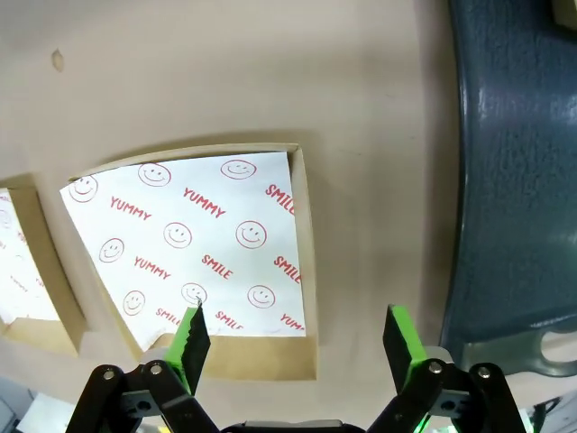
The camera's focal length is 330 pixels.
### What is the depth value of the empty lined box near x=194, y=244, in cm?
19.3 cm

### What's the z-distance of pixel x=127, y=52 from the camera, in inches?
6.0 in

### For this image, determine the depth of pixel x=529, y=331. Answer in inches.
7.7 in

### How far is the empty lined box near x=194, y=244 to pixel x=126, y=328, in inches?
3.2 in

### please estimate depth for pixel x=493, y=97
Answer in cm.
14.0 cm

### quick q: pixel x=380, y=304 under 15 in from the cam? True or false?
true

